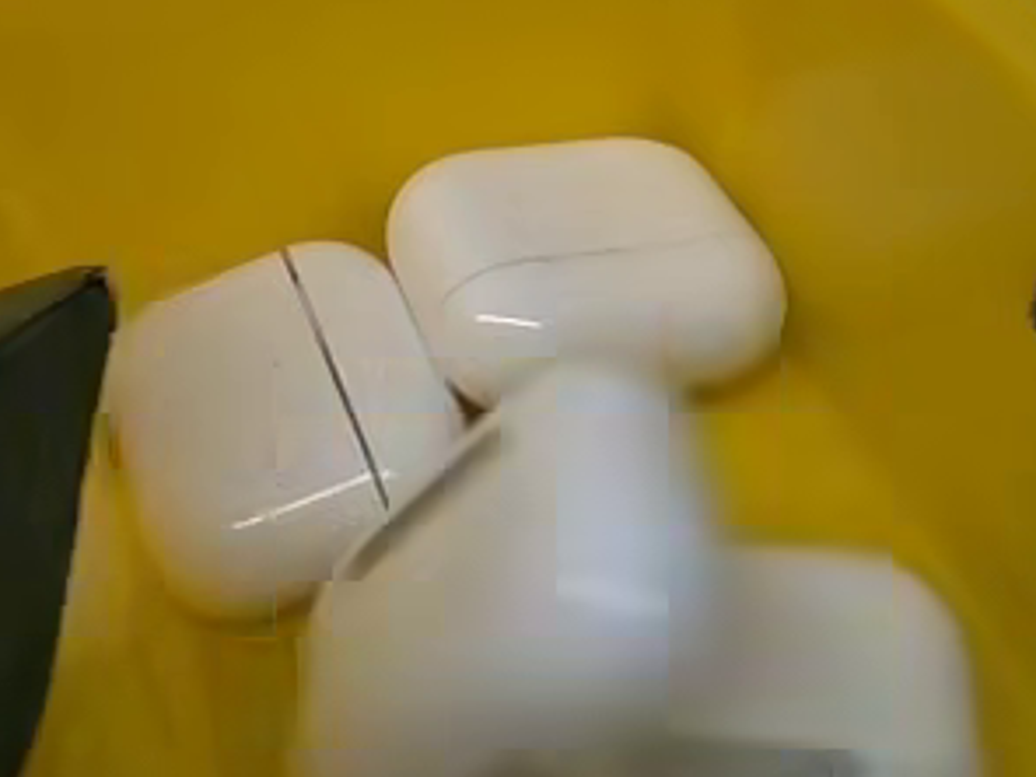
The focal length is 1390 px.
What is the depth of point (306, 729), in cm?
14.1
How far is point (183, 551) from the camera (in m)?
0.160
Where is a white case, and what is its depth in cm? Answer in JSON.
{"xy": [579, 246], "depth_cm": 18.2}
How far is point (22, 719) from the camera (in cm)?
7.7
